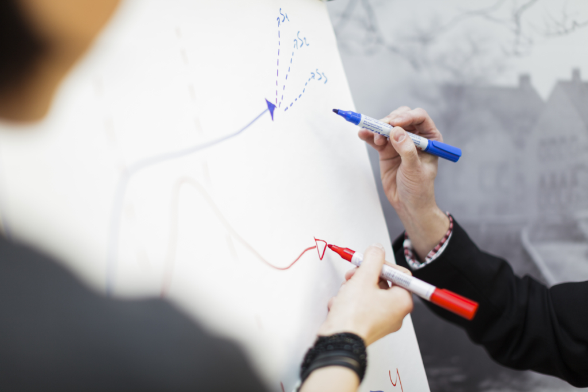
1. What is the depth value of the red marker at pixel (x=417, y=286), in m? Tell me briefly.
The distance from the camera to the red marker at pixel (x=417, y=286) is 0.335 m.
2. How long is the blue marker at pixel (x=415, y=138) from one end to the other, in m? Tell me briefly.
In real life, the blue marker at pixel (x=415, y=138) is about 0.165 m long.
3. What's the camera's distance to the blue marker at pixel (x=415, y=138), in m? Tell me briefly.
The blue marker at pixel (x=415, y=138) is at a depth of 0.443 m.
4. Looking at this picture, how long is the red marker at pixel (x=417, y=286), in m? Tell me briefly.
The object referred to as the red marker at pixel (x=417, y=286) is roughly 0.146 m long.
